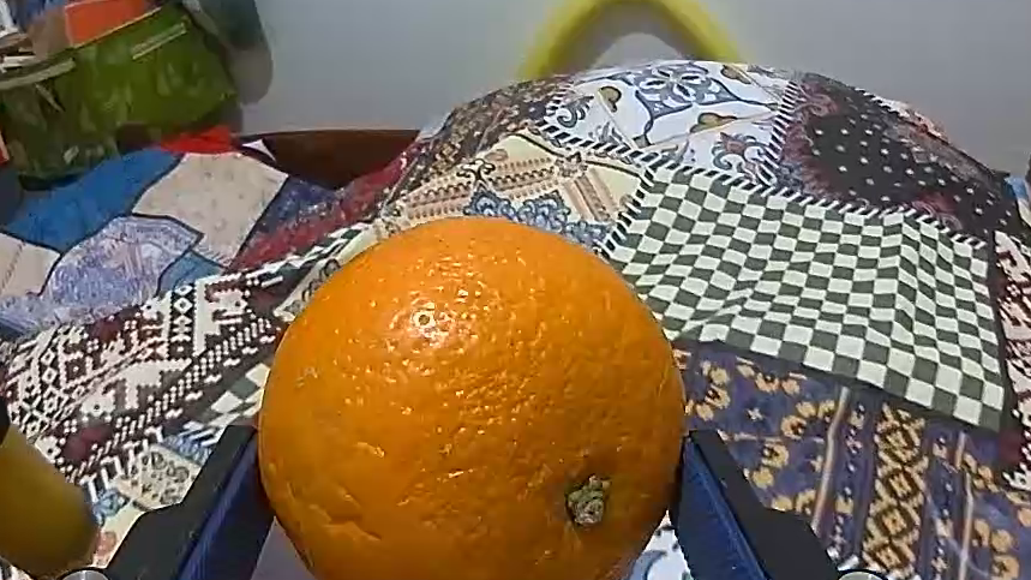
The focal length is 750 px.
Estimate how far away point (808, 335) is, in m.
0.358
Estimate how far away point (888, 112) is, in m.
0.589
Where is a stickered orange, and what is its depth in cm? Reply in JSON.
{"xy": [471, 430], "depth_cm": 8.9}
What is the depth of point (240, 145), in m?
1.083
